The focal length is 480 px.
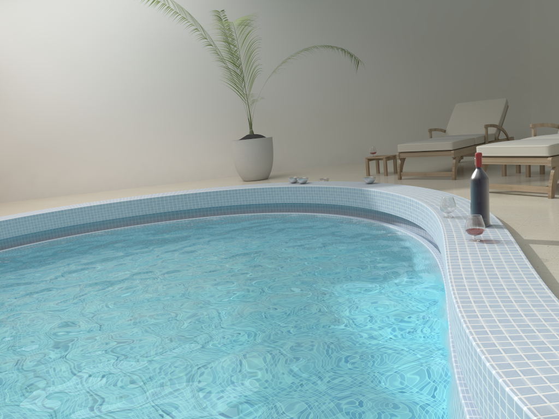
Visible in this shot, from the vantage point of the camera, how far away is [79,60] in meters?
7.88

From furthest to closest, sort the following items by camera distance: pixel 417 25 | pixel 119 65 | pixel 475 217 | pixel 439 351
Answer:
pixel 417 25 → pixel 119 65 → pixel 475 217 → pixel 439 351

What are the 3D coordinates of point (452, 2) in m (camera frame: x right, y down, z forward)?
(3.08, -3.68, 8.60)

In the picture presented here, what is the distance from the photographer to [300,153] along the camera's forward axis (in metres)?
8.62

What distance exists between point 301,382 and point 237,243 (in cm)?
267

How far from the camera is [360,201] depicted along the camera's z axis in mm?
5020

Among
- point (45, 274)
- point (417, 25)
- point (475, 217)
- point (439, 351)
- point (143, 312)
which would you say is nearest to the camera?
point (439, 351)

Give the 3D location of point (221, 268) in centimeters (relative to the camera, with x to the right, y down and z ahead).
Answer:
(-45, 46, 377)

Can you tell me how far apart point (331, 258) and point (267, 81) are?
17.5ft

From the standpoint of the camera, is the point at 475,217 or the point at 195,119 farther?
the point at 195,119

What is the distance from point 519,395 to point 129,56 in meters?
8.03

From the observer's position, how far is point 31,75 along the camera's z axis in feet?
25.6

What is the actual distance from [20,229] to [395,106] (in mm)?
6347

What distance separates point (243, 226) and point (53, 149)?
4.44m

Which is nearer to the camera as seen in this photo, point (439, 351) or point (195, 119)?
point (439, 351)

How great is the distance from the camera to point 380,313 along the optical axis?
2585 millimetres

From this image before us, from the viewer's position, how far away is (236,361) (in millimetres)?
2213

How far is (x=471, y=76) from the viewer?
29.0 ft

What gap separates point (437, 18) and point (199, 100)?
14.6ft

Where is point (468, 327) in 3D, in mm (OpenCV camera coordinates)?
(607, 381, 1559)

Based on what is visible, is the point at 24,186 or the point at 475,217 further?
the point at 24,186

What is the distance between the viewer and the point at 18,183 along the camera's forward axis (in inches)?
316

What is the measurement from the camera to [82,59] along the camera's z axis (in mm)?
7880
